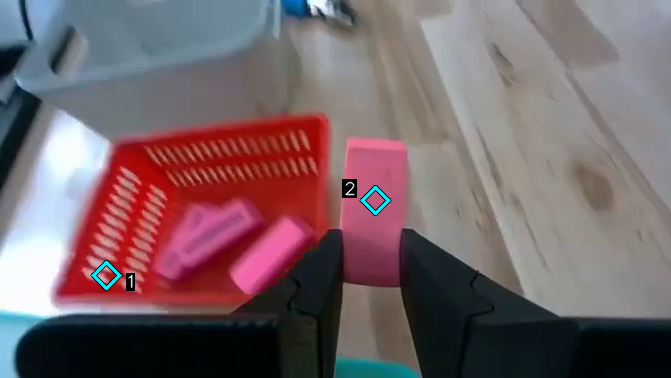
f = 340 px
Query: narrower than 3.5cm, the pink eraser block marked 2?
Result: yes
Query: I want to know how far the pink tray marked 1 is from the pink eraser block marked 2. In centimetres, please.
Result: Around 19.1cm.
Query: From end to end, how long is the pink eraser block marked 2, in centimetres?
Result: About 4.7cm.
